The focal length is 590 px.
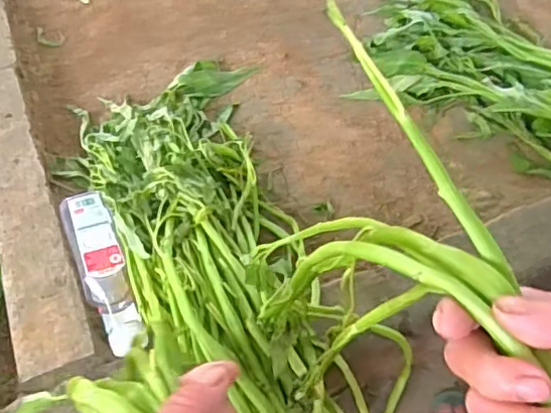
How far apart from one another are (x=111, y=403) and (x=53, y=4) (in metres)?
0.91

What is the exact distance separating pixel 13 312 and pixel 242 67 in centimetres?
49.4

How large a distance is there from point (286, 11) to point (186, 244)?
1.708 ft

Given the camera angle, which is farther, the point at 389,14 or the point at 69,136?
the point at 389,14

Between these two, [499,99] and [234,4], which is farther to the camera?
[234,4]

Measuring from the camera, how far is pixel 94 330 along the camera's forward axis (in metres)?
0.64

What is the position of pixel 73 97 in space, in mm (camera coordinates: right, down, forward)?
(-317, -171, 902)

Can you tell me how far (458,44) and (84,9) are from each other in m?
0.63

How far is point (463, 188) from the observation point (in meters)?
0.79

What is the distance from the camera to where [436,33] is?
35.52 inches

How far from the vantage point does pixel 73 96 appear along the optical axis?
0.90 m

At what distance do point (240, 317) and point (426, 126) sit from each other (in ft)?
1.35

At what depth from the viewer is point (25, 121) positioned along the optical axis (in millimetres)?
813

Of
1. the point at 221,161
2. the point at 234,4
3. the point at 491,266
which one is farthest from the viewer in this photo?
the point at 234,4

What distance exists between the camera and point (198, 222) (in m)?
0.68

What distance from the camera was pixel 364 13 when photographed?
0.98 meters

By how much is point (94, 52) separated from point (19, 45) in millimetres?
129

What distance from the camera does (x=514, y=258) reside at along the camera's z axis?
0.70 m

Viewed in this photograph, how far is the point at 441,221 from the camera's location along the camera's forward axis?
0.76m

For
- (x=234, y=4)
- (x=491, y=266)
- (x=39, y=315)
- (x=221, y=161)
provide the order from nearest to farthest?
(x=491, y=266), (x=39, y=315), (x=221, y=161), (x=234, y=4)

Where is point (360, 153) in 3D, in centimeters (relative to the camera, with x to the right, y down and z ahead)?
(11.4, -7.3, 82.0)

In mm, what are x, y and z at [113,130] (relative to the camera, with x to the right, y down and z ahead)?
(-230, -108, 822)

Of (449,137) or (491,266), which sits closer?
(491,266)
